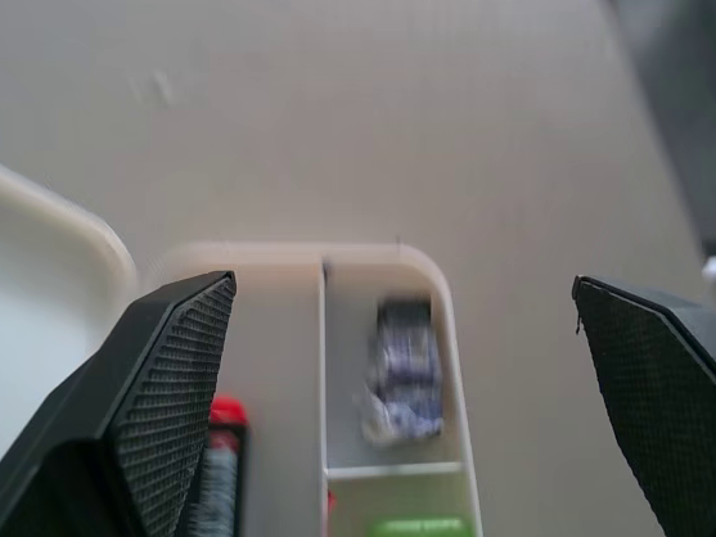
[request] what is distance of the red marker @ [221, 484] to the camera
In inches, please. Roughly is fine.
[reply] 6 in.
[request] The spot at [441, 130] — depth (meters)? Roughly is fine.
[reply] 0.21 m.
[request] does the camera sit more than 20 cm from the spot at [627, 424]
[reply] No.
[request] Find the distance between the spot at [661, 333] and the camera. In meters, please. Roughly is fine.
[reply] 0.07 m.
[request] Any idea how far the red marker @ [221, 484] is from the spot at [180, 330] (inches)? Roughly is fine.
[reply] 3 in.
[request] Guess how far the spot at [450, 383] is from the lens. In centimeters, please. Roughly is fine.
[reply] 17 cm.
